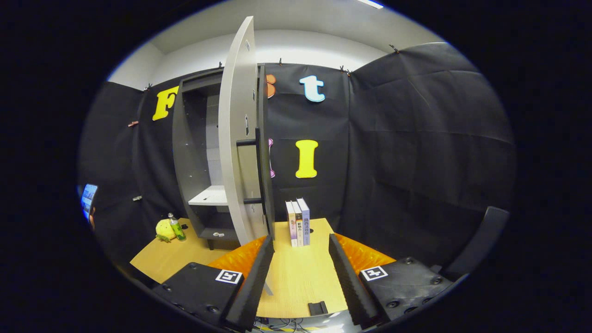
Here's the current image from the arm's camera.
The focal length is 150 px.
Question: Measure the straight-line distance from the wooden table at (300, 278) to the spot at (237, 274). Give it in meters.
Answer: 0.573 metres

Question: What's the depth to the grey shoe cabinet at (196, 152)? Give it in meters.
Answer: 0.635 metres

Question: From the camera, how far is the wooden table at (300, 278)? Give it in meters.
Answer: 0.464 metres

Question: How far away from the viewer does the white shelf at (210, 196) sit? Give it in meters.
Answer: 0.604 metres

